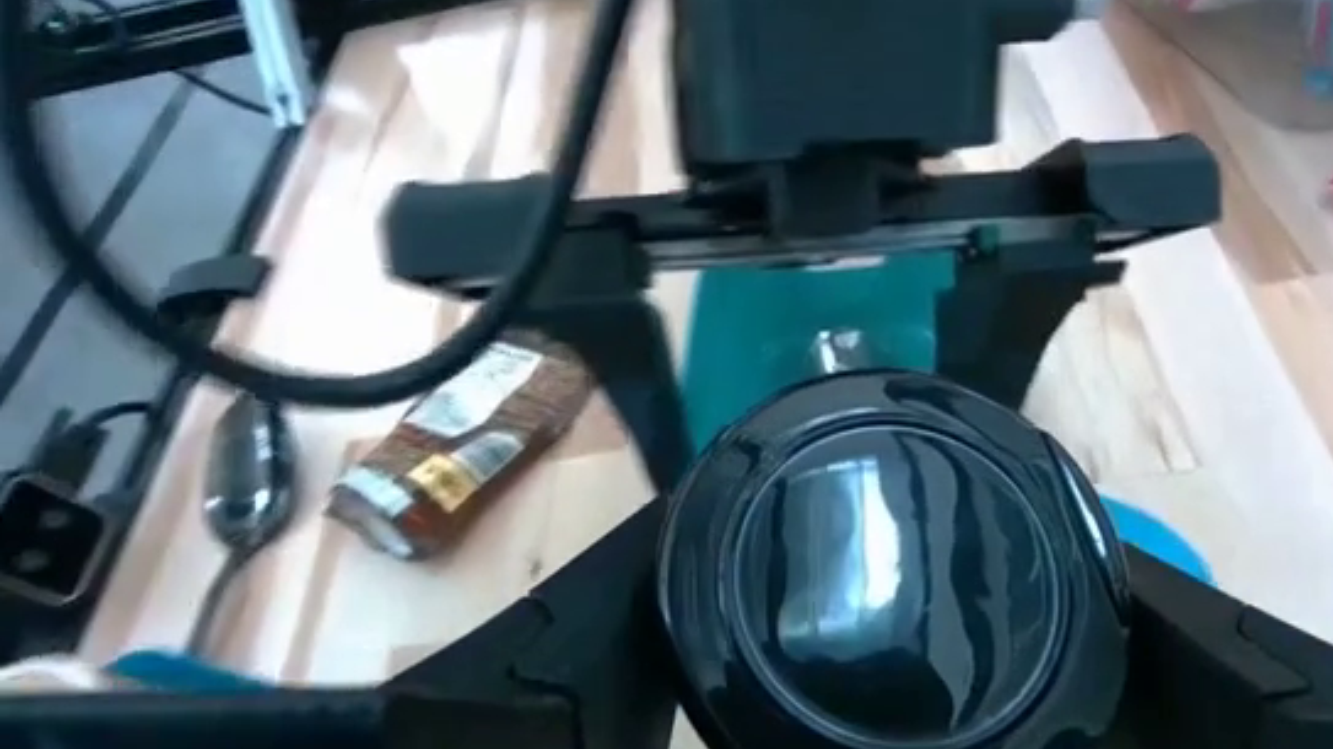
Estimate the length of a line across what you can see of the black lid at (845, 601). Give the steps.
True span ≈ 4.3 cm
Opposite edges: (661, 601), (1110, 601)
Span in the image = 1110 − 661 = 449 px
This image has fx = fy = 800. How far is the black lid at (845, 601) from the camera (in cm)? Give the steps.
Distance = focal length × true span / span in the image = 800 × 4.3 / 449 = 7.7 cm
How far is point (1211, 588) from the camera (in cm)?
7.6
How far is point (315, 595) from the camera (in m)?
0.321
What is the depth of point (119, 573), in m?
0.345
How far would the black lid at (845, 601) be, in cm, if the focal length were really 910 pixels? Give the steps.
Distance = focal length × true span / span in the image = 910 × 4.3 / 449 = 8.7 cm
